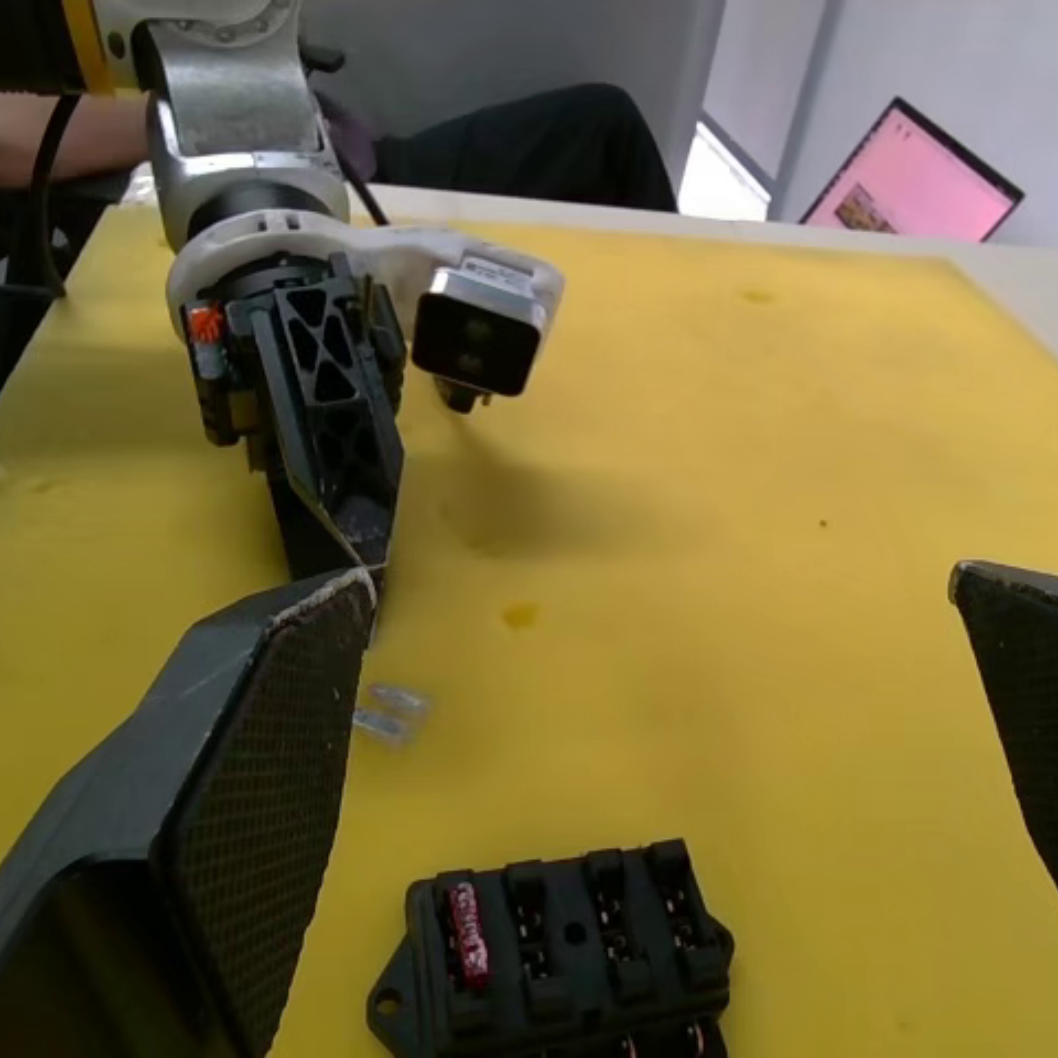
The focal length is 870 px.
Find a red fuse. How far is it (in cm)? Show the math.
Location: (472, 948)
Edge pixels: (458, 885), (481, 989)
Apparent span = √((481 - 458)² + (989 - 885)²) = 107 px
Real span ≈ 2.1 cm
Distance from the camera = focal length × real span / apparent span = 870 × 2.1 / 107 = 17.1 cm
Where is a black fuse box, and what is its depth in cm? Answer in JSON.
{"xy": [591, 957], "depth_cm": 17.3}
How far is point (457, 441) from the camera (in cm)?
33.4
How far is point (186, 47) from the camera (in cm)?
26.5
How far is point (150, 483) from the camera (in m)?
0.288
